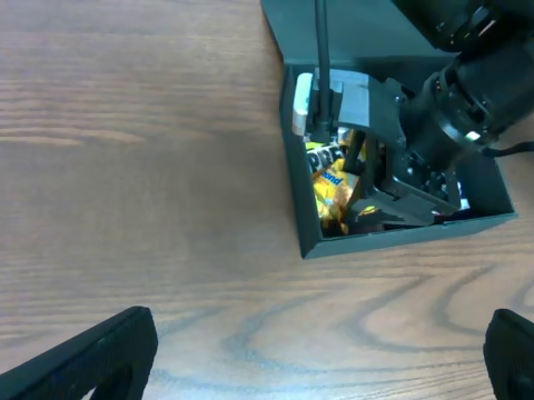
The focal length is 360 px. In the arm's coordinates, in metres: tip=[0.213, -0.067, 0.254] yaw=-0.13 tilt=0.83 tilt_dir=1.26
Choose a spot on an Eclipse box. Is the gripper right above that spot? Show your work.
Eclipse box: at (379, 48)
Spot straight below the gripper: (261, 333)
Error right in the picture ≈ 0.104 m
Error up in the picture ≈ 0.291 m
Picture right, in the arm's axes = (cos(yaw), sin(yaw)) = (cos(-0.13), sin(-0.13)) = (0.992, -0.130)
Picture up, in the arm's axes = (-sin(yaw), cos(yaw)) = (0.130, 0.992)
Move = error right · picture right + error up · picture up = 0.104 · (0.992, -0.130) + 0.291 · (0.130, 0.992) = (0.141, 0.275) m
Target = tip + move = (0.213, -0.067) + (0.141, 0.275) = (0.354, 0.208) m
Distance to move = √(0.141² + 0.275²) = 0.309 m
Lined up (within 0.02 m)? 0.309 ≥ 0.02, so no
